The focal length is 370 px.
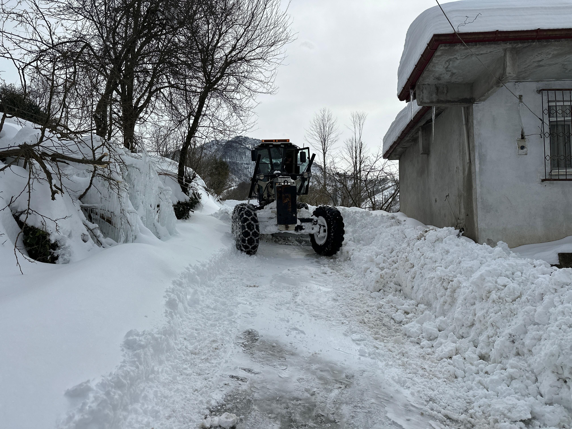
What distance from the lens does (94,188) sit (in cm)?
514

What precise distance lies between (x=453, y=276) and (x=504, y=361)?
4.49ft

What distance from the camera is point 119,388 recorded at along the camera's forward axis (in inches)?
87.3

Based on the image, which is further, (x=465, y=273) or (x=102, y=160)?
(x=102, y=160)

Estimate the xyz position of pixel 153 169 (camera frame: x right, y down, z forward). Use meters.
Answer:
(-2.35, -0.80, 6.57)

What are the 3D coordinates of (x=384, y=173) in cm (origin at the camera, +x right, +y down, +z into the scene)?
(432, -177, 1609)

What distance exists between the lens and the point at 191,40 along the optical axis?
29.5 ft

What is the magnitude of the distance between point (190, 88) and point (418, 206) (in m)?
6.43

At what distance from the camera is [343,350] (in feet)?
10.9

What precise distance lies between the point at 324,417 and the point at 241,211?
499cm

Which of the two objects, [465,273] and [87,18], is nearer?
[465,273]

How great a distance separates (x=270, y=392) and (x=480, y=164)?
4.56 m

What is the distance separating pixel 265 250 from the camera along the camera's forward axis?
773 cm

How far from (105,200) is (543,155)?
20.8 feet

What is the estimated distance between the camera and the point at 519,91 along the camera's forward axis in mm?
5477

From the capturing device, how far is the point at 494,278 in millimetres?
3463

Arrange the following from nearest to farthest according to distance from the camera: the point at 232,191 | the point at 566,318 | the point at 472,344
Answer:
the point at 566,318, the point at 472,344, the point at 232,191

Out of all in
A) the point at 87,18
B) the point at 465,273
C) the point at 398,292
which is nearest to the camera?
the point at 465,273

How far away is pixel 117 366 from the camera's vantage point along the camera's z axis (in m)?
2.32

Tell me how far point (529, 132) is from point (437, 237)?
2097 mm

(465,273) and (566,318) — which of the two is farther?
(465,273)

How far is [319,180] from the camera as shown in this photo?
60.2ft

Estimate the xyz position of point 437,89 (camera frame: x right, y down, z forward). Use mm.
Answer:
(2302, -1898, 5594)
